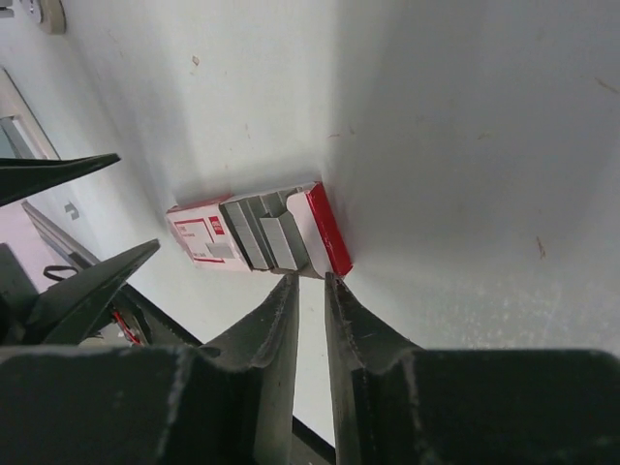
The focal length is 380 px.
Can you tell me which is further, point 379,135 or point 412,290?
point 412,290

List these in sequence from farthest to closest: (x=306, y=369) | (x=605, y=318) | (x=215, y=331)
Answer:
(x=215, y=331)
(x=306, y=369)
(x=605, y=318)

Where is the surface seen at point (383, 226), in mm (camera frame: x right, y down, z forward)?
(24, -3, 131)

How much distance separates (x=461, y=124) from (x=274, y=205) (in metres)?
0.08

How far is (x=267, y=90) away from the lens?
0.14 m

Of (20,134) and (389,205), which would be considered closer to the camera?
(389,205)

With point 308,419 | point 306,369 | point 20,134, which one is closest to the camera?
point 306,369

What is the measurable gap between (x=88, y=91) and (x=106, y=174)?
0.247ft

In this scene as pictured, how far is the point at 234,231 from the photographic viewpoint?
0.593ft

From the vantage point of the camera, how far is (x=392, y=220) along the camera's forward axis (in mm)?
127

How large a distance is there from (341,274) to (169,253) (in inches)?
7.42

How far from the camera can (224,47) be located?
0.14 meters

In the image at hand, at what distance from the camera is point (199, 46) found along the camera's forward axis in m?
0.15

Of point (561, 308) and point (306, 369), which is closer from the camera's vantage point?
point (561, 308)

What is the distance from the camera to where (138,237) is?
12.81 inches

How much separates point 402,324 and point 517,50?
102mm

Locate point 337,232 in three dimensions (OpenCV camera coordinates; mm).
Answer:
(9, -1, 145)

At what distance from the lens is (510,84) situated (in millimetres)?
84

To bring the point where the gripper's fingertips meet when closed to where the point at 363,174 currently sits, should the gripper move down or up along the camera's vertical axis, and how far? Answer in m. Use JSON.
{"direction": "up", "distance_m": 0.037}

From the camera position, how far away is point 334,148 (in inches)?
5.05

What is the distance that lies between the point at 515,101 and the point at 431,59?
23mm

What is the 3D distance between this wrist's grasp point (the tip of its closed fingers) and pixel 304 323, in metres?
0.06

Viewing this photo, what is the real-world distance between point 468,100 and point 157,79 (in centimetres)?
15.1

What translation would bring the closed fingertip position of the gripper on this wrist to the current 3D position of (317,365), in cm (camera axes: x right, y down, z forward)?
(0.3, 5.8, 6.7)

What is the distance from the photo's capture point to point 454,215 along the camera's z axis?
110 mm

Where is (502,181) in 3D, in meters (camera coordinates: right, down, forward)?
(0.048, -0.014, 0.096)

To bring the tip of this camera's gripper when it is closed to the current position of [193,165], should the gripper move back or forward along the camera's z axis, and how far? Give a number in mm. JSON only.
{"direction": "forward", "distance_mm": 48}
